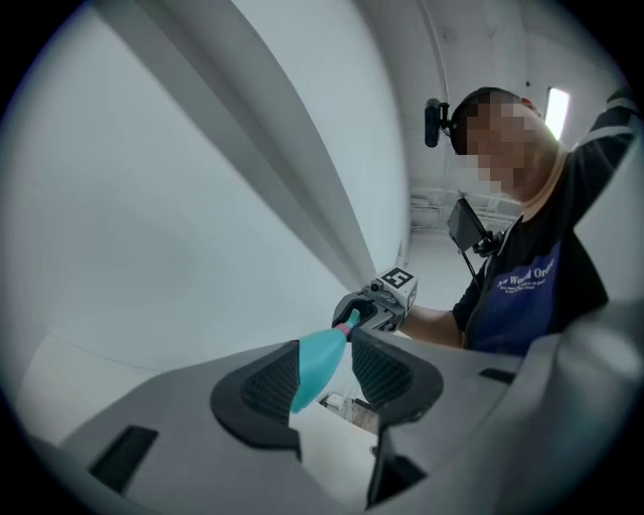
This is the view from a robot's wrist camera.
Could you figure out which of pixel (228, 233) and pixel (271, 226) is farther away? Pixel (271, 226).
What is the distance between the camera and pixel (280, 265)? 515 mm.
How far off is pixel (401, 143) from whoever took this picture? 1123 mm.
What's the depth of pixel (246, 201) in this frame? 374 mm.
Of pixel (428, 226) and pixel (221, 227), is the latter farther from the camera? No.
